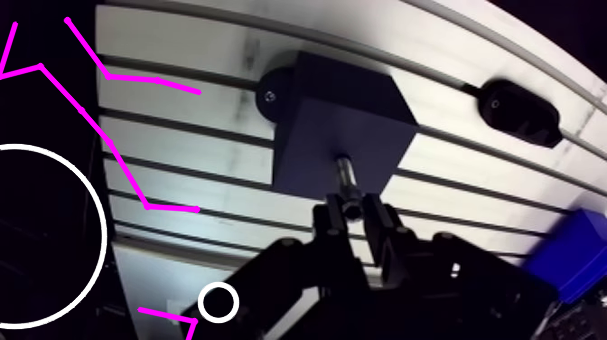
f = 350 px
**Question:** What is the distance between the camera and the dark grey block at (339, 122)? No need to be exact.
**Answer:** 20cm

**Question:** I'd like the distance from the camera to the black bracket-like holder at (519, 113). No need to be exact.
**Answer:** 24cm

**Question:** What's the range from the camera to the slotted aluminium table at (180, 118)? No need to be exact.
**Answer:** 27cm

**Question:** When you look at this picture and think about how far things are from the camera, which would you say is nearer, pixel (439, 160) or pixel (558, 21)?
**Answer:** Pixel (558, 21)

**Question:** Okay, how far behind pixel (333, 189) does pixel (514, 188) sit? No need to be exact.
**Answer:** 10cm

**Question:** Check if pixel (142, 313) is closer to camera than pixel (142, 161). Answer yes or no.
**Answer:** No

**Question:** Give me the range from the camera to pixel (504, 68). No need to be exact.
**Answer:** 24cm

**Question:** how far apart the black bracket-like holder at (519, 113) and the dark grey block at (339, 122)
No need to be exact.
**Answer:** 17cm

